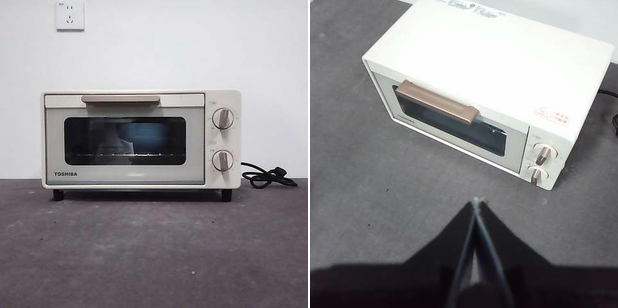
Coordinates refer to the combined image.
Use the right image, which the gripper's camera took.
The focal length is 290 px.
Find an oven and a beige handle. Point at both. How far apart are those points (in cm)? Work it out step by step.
Oven: pixel (491, 95), depth ≈ 42.2 cm
Beige handle: pixel (437, 104), depth ≈ 43.8 cm
Difference in the image plane ≈ 8.1 cm
Depth difference = 43.8 - 42.2 = 1.6 cm
Distance = √(difference in the image plane² + depth difference²) = √(8.1² + 1.6²) = 8.3 cm
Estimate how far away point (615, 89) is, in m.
0.69
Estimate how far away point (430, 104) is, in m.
0.44
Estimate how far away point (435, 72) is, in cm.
44.8
